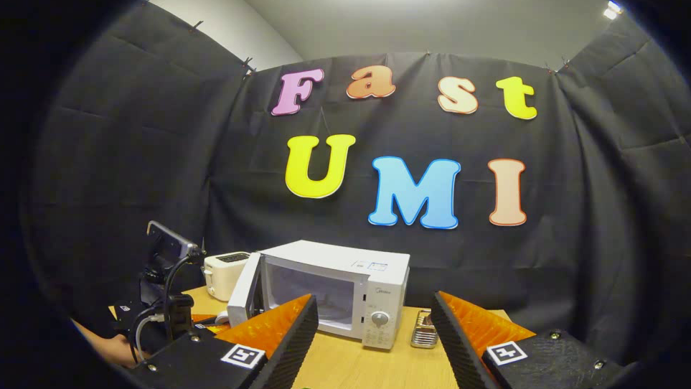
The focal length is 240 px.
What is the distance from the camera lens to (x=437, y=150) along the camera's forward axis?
832 mm

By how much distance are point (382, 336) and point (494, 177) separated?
2.419 feet

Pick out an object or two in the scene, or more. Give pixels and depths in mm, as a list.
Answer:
- microwave (343, 290): 586 mm

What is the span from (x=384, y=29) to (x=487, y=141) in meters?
2.11

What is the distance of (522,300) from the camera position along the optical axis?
615mm

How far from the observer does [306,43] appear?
7.403 feet

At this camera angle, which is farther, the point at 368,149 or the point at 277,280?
the point at 368,149

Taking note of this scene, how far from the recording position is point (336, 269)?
51.7cm

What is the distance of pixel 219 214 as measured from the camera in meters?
1.10

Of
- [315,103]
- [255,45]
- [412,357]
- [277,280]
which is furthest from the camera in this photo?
[255,45]

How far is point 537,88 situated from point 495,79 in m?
0.24

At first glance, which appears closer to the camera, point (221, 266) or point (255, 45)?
point (221, 266)

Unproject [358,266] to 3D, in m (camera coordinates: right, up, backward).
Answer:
(0.030, -0.207, -0.557)

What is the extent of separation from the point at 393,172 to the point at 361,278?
51.2cm

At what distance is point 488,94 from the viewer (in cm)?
79.9

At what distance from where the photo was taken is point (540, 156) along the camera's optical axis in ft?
2.24

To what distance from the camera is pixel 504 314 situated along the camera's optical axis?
1.982ft

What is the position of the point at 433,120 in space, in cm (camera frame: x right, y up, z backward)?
(35.1, 34.8, -85.5)
